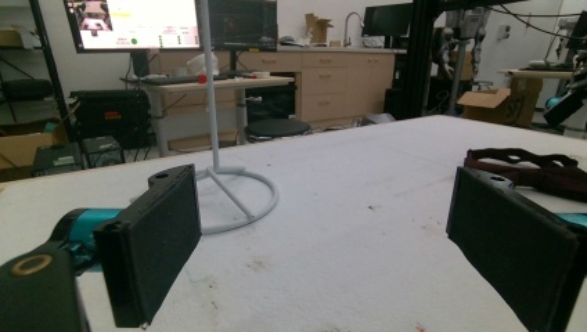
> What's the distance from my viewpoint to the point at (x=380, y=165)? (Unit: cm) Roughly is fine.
approximately 39 centimeters
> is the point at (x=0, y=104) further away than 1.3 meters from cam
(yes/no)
yes
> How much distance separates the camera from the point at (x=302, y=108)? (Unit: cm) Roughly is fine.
approximately 306 centimeters
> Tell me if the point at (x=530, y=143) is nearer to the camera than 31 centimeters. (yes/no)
no
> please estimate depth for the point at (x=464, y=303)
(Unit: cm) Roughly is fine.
approximately 17 centimeters
